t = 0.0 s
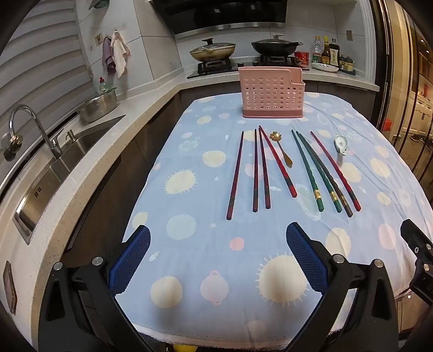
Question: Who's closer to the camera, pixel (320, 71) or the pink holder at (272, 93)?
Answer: The pink holder at (272, 93)

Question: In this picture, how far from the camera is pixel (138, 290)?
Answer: Roughly 0.167 m

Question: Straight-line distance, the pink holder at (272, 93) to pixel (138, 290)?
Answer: Roughly 0.508 m

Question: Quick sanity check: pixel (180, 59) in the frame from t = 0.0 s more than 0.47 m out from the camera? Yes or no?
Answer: Yes

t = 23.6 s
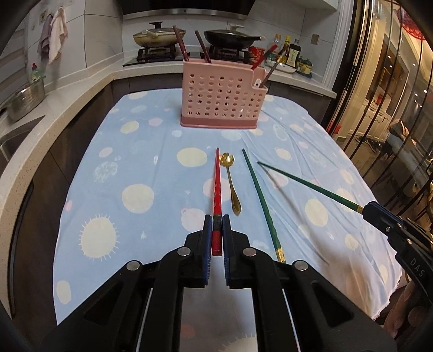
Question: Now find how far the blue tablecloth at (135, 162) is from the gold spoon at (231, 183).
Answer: Roughly 0.168 m

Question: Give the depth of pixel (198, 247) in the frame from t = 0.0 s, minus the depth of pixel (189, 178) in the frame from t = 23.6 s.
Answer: -0.047 m

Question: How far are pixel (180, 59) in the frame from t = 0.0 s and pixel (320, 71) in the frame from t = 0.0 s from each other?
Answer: Roughly 1.113 m

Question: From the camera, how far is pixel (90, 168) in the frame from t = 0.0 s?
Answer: Roughly 0.304 m

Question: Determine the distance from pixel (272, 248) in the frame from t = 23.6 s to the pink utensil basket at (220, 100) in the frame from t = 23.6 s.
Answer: Roughly 0.286 m

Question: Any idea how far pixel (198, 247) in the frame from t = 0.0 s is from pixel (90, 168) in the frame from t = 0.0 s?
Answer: Roughly 0.307 m

